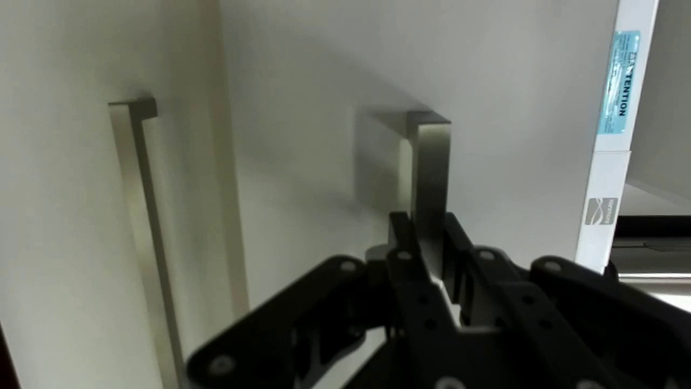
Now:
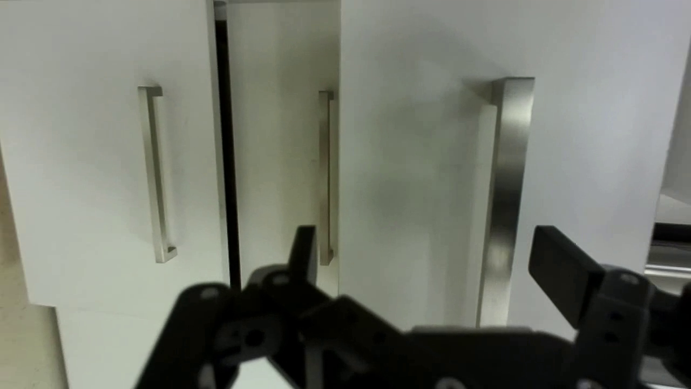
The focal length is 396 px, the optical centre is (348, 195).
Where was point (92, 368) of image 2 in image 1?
out of view
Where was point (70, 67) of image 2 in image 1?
out of view
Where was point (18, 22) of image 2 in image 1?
out of view
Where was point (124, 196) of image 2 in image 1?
out of view
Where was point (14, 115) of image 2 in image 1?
out of view
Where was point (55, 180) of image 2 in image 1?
out of view
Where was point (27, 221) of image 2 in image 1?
out of view
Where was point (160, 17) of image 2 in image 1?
out of view
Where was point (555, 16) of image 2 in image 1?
out of view
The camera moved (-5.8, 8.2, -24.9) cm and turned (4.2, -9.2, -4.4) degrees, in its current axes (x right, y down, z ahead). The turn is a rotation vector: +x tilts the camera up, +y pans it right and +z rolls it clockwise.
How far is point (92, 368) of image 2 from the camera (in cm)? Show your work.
Match in image 1: out of view, so can't triangulate
Depth ≈ 73.8 cm
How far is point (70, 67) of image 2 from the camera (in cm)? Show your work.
Match in image 1: out of view, so can't triangulate
Depth ≈ 57.7 cm
